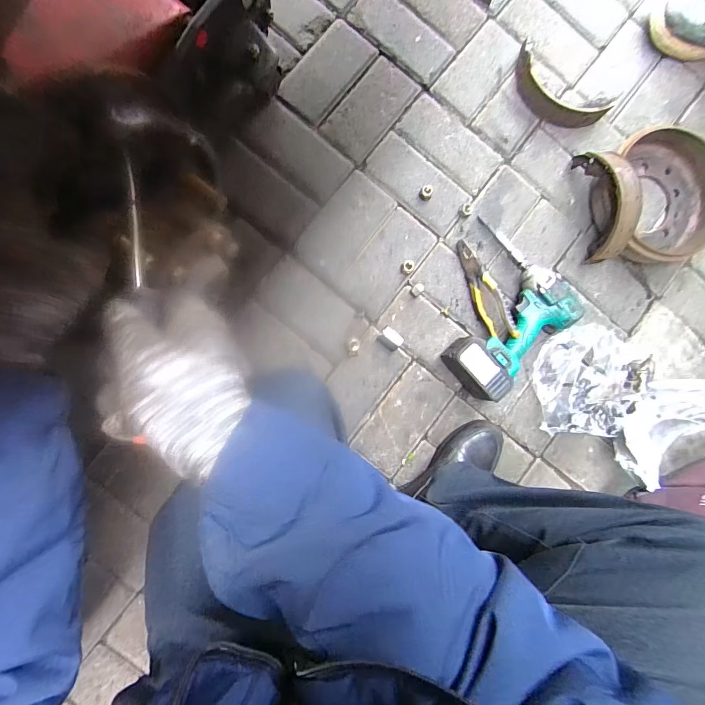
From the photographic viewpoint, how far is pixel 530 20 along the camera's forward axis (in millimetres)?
755

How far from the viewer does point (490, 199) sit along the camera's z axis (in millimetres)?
730

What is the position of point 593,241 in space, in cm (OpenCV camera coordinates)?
(45.8, -21.1, 73.7)

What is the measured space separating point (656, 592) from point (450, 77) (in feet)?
2.713

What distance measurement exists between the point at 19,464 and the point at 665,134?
1.054 meters

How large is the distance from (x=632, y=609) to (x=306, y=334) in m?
0.538

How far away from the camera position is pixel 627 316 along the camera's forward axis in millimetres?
766

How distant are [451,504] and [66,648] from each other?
462mm

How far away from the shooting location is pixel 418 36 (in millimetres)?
730

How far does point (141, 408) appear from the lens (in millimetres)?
197

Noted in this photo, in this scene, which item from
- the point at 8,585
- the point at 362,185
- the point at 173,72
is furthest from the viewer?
the point at 362,185

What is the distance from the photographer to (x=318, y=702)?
0.198 metres

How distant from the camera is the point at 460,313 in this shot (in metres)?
0.721

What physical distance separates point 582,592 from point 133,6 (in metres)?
0.852

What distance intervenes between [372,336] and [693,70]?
83.6cm

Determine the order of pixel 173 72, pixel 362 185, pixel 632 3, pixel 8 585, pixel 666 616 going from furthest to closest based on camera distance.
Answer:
1. pixel 632 3
2. pixel 362 185
3. pixel 173 72
4. pixel 666 616
5. pixel 8 585

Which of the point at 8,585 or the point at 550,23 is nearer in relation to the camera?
the point at 8,585

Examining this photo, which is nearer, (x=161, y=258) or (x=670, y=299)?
(x=161, y=258)

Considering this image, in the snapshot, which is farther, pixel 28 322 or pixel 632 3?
pixel 632 3

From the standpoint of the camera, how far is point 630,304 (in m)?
0.766

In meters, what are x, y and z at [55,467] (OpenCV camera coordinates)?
(-0.161, 0.062, 0.210)

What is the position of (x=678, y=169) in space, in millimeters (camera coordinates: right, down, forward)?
(642, -361, 765)

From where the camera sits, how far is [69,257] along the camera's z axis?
8.79 inches
